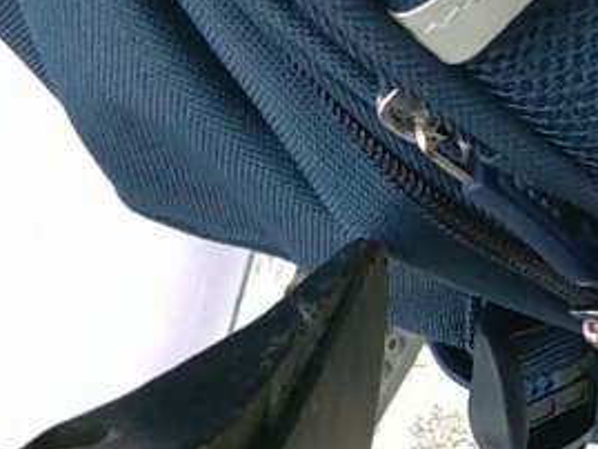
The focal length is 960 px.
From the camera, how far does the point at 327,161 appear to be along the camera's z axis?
140mm

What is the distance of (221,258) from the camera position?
0.764 m

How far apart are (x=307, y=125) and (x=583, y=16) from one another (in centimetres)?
4.6

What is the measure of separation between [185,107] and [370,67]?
4.1cm

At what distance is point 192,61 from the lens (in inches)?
5.60

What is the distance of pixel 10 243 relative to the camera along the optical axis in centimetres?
70.6

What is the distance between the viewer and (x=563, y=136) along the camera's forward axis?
11.4 centimetres

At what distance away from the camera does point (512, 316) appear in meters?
0.169

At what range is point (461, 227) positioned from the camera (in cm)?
13.7

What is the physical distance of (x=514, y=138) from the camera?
0.115 metres

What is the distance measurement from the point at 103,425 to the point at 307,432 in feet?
0.064

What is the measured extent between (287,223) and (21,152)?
1.899 feet

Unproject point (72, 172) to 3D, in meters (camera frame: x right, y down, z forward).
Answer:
(-0.155, -0.039, 0.725)

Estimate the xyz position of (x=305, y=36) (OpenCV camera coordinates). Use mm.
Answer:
(1, -23, 116)

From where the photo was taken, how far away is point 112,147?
0.163 meters

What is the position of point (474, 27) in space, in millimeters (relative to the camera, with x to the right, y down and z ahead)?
(19, -22, 104)
